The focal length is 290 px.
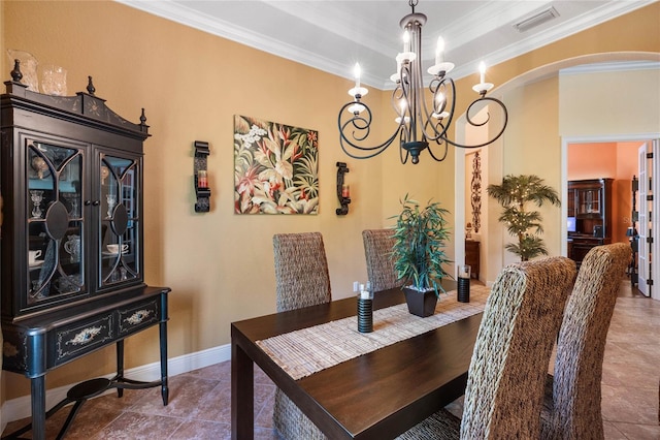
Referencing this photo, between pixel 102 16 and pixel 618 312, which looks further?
pixel 618 312

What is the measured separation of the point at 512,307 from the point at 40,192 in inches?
84.6

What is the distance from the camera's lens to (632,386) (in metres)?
2.22

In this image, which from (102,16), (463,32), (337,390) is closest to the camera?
(337,390)

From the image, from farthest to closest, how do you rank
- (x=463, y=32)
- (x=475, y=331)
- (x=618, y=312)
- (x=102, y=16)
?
(x=618, y=312) → (x=463, y=32) → (x=102, y=16) → (x=475, y=331)

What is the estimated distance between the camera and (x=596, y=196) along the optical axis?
631 centimetres

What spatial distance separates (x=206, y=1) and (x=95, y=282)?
7.28 feet

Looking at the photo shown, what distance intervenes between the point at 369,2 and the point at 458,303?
2505 millimetres

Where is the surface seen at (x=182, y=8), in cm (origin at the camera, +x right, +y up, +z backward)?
(-120, 171, -234)

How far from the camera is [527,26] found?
2496mm

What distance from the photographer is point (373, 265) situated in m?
2.22

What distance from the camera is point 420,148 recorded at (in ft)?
5.57

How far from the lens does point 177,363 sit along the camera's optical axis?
7.85 ft

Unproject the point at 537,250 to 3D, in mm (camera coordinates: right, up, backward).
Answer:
(3043, -446, -4227)

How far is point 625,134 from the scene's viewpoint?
13.4 ft

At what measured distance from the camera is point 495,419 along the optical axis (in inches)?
29.3

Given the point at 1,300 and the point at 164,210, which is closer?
the point at 1,300

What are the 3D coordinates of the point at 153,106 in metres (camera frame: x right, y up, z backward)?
(-1.39, 0.89, -2.27)

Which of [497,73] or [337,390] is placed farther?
[497,73]

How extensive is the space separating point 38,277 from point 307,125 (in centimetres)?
242

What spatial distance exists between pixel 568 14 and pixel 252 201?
10.1 ft

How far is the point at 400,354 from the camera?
1146 millimetres

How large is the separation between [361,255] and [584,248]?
5680mm
